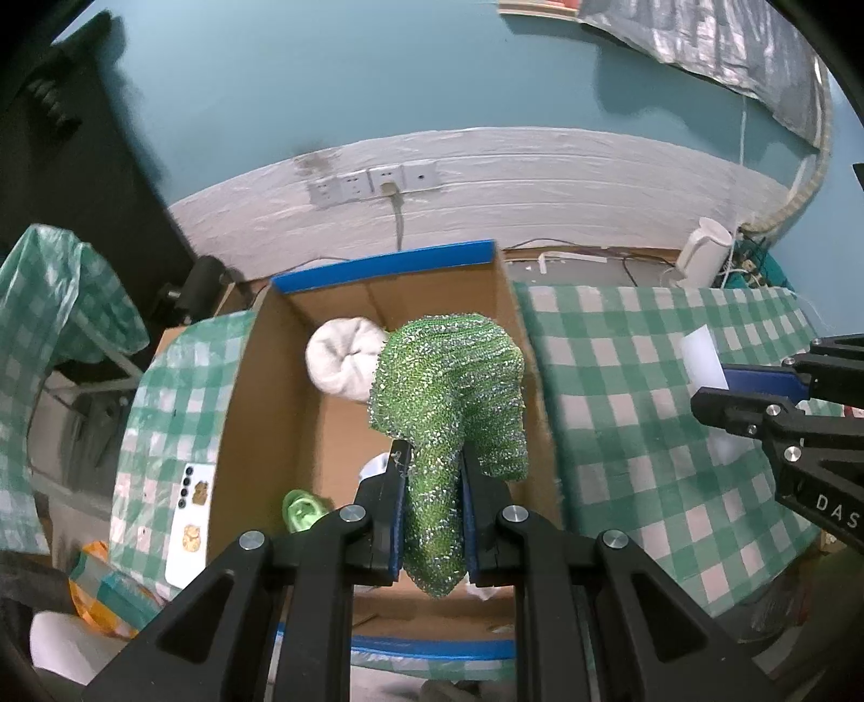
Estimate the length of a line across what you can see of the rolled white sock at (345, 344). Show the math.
Real size ≈ 7.6 cm
Edge pixels: (330, 395), (354, 317)
Size in the image = sqrt((354 - 330)^2 + (395 - 317)^2) = 82 px
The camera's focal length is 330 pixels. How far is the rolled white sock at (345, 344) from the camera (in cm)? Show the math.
Distance from the camera = focal length * real size / size in the image = 330 * 7.6 / 82 = 30.6 cm
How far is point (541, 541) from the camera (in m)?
0.067
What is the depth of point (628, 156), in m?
0.614
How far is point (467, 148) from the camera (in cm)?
66.1
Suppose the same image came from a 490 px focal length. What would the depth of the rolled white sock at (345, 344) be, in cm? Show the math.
Distance from the camera = focal length * real size / size in the image = 490 * 7.6 / 82 = 45.4 cm
